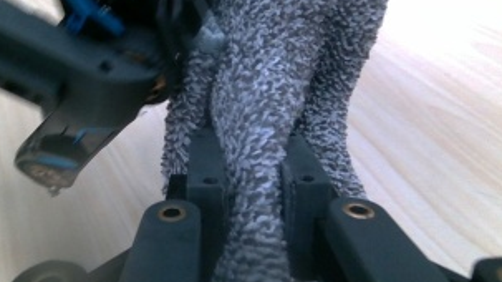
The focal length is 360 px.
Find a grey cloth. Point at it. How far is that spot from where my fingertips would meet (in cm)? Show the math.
Where the fingertips would meet: at (240, 155), depth ≈ 11.2 cm
Grey cloth: at (279, 57), depth ≈ 8.8 cm
Ahead = object depth − fingertip depth = 8.8 − 11.2 = -2.4 cm
Right of the fingertips ≈ 0.8 cm
Down from the fingertips ≈ -2.5 cm
Straight-line distance = √(ahead² + right² + down²) = √((-2.4)² + 0.8² + (-2.5)²) = 3.6 cm
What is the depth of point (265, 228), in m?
0.080
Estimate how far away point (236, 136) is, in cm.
8.8
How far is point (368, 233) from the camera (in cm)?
6.4
